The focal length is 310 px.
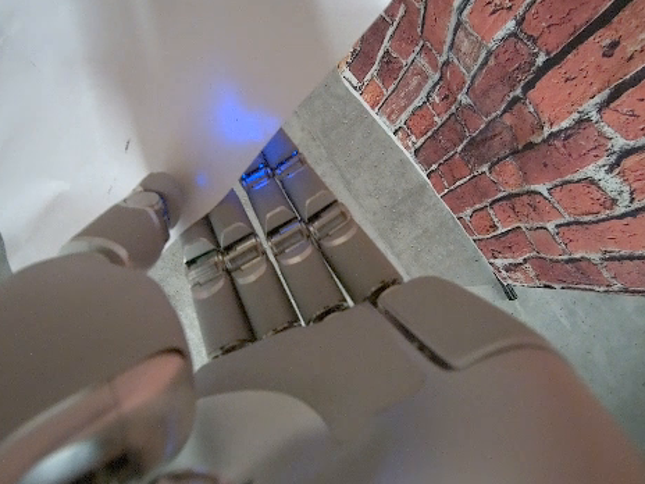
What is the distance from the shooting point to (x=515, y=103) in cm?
50.5

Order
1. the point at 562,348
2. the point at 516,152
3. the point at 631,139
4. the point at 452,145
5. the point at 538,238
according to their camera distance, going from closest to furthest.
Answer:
1. the point at 631,139
2. the point at 516,152
3. the point at 538,238
4. the point at 452,145
5. the point at 562,348

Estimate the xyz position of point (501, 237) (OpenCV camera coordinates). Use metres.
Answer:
(0.397, -0.009, 0.761)

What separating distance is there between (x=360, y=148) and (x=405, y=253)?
0.28 meters

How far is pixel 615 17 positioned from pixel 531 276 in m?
0.49

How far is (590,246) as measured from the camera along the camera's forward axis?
1.825 feet

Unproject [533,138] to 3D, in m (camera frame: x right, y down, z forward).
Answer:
(0.308, -0.141, 0.511)

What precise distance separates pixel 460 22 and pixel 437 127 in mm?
280

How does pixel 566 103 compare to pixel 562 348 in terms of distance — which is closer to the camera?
pixel 566 103

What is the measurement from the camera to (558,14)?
1.302 feet

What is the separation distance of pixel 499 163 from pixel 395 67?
0.30 metres

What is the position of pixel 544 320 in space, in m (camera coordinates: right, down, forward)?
(0.574, 0.192, 0.890)

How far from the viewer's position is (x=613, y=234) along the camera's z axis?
504mm

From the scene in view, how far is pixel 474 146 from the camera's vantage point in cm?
68.6

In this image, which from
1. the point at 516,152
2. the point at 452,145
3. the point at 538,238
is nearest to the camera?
the point at 516,152

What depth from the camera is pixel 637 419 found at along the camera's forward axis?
0.91 meters

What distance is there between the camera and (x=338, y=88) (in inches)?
33.92

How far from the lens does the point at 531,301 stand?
0.89 m

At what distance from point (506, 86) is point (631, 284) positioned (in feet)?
1.12

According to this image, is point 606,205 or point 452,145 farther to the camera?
point 452,145

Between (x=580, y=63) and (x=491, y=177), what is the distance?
0.30 meters

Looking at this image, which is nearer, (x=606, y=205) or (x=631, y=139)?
(x=631, y=139)

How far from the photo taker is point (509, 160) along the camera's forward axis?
606 mm
